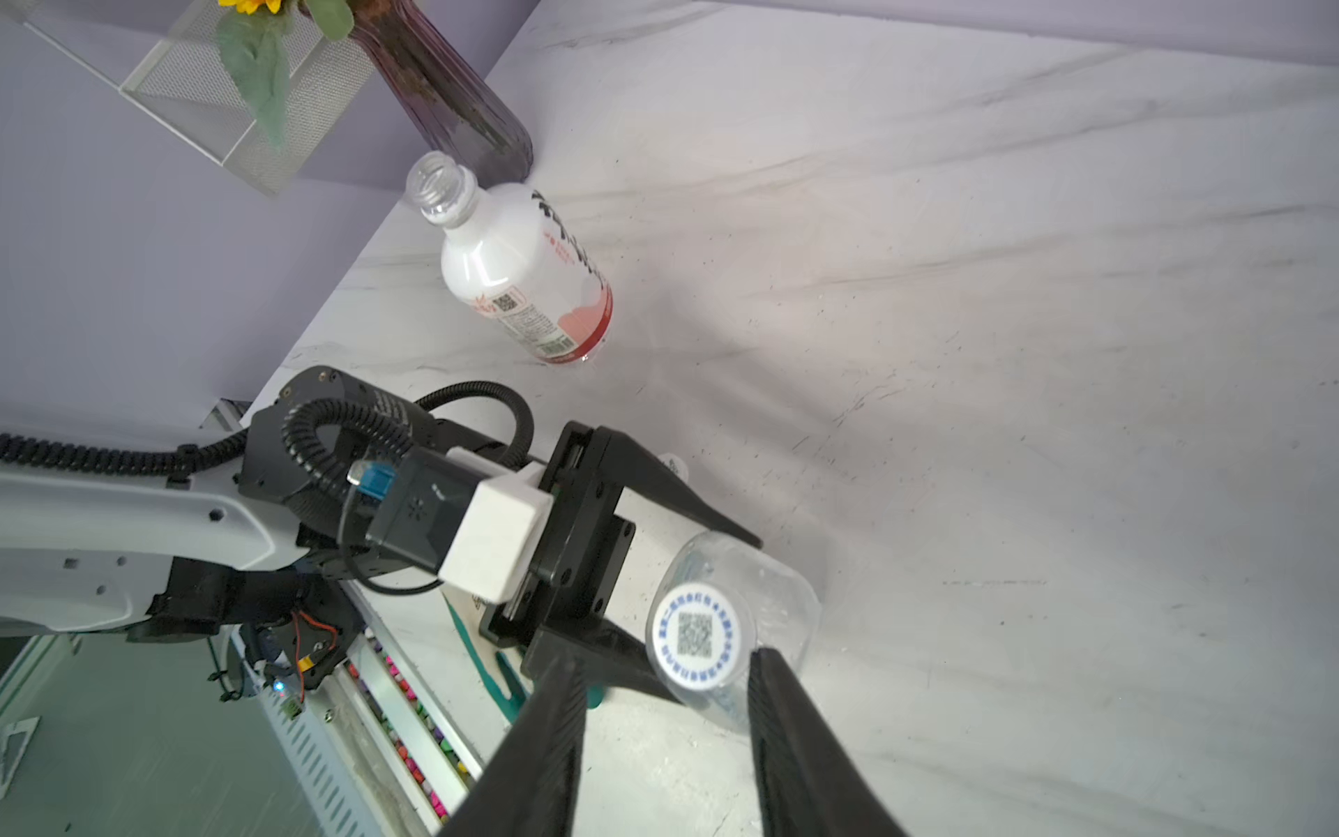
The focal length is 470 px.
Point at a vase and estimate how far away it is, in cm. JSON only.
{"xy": [457, 111], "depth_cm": 47.9}
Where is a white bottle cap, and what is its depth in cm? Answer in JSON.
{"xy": [699, 649], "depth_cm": 14.8}
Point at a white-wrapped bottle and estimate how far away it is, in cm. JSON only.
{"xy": [518, 271], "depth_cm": 25.3}
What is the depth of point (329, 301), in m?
0.612
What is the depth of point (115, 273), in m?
0.498
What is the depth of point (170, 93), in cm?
45.2
